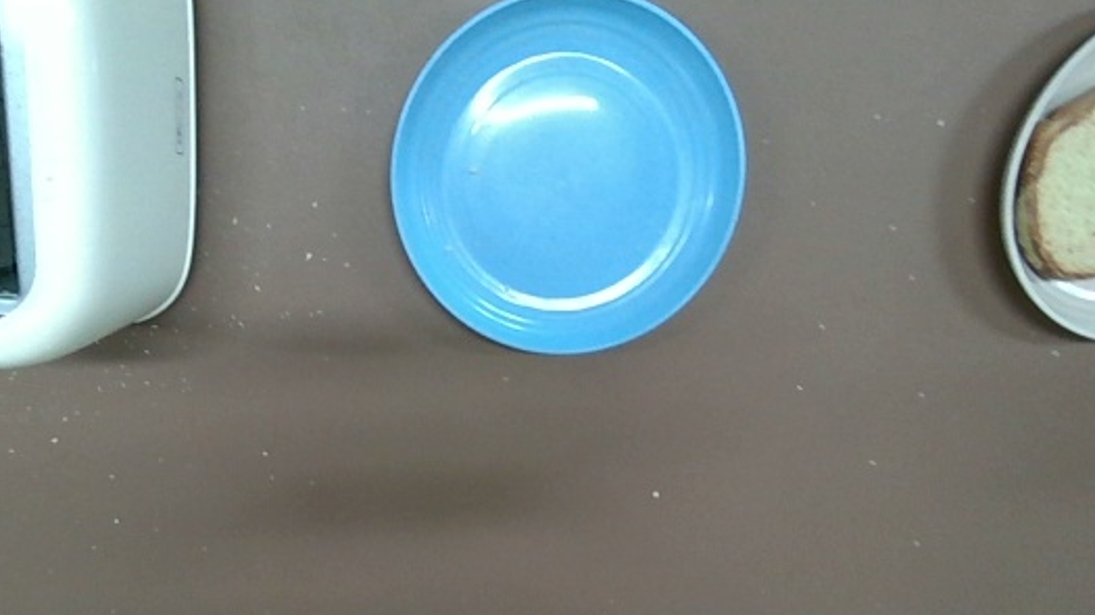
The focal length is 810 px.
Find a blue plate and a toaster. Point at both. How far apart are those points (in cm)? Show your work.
Blue plate: at (570, 151), depth: about 46.2 cm
Toaster: at (36, 26), depth: about 29.3 cm
Gap in the image plane: about 22.0 cm
Depth gap = 46.2 - 29.3 = 16.9 cm
Distance = sqrt(gap in the image plane^2 + depth gap^2) = sqrt(22.0^2 + 16.9^2) = 27.7 cm
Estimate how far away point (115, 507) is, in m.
0.520
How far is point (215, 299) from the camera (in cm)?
48.3
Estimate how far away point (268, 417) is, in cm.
50.8
